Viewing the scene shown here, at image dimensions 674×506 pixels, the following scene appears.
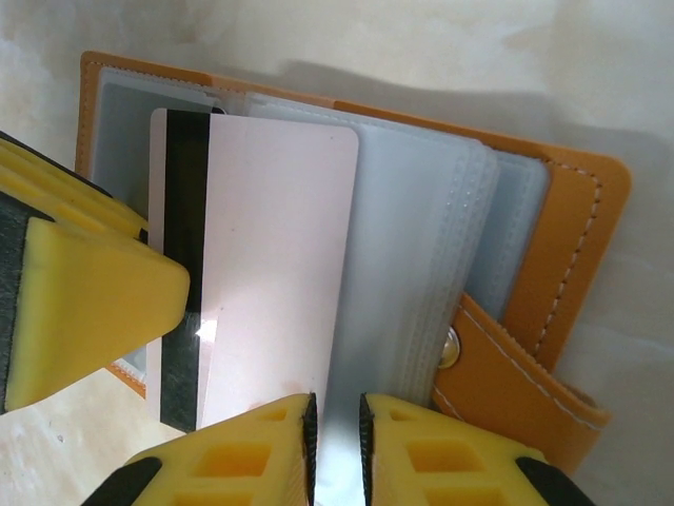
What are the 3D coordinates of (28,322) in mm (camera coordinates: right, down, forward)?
(-54, 11, 72)

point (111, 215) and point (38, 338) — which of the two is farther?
point (111, 215)

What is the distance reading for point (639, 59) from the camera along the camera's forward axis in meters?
0.069

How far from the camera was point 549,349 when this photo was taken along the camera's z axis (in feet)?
0.243

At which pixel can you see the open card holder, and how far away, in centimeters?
(574, 232), 7.0 centimeters

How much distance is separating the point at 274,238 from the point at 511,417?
59 mm

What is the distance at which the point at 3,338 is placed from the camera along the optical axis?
7.1cm

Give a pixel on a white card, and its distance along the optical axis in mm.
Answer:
(274, 253), 94 mm

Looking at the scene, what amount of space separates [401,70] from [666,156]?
2.04 inches

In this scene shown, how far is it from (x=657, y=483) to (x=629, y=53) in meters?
0.075

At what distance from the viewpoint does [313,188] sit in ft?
0.286

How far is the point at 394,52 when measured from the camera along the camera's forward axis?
0.295 feet

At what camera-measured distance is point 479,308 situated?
75 mm

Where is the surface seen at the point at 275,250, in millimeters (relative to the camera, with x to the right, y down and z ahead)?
(-14, -2, 93)

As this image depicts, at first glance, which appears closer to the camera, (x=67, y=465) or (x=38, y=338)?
(x=38, y=338)

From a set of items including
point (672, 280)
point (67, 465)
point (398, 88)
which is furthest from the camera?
point (67, 465)

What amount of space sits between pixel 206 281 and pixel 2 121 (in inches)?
6.20

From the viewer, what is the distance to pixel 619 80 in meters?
0.070

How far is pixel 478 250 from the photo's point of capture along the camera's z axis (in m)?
0.077
